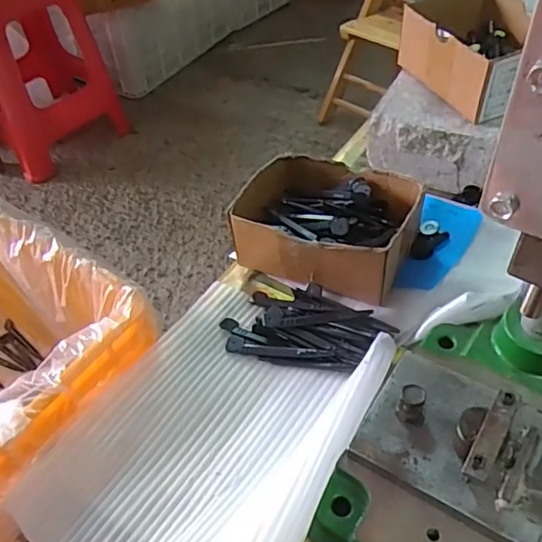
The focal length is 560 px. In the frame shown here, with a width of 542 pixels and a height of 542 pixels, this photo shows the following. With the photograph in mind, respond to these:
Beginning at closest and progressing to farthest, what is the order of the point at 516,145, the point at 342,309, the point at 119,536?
the point at 516,145 → the point at 119,536 → the point at 342,309

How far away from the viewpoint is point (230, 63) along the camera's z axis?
1.958m

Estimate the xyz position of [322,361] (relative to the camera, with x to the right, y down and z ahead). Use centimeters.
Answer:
(4.4, 7.8, 47.7)

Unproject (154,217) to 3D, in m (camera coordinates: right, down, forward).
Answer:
(-0.303, -0.140, 1.453)

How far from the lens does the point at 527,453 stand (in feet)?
1.210

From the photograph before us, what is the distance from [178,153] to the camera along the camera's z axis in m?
1.666

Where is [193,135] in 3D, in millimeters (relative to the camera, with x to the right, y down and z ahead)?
(-242, -422, 1747)

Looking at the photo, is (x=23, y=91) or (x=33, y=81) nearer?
(x=23, y=91)

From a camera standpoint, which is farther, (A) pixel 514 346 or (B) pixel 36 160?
(B) pixel 36 160

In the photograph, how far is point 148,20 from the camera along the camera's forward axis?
1.720m

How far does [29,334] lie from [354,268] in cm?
54.3

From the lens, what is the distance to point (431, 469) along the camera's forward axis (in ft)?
1.201

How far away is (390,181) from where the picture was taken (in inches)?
22.50

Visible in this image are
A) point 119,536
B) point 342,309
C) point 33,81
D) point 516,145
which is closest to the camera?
point 516,145

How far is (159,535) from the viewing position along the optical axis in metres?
0.381

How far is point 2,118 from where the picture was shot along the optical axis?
4.798 feet

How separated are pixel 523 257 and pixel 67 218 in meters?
1.392

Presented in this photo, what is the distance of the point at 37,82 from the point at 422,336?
166.8cm

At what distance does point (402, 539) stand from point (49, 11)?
1.595 metres

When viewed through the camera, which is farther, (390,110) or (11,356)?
(11,356)

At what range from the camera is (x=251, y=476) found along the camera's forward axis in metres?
0.412

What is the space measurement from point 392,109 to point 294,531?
1.516 ft

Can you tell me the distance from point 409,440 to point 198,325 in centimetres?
22.1
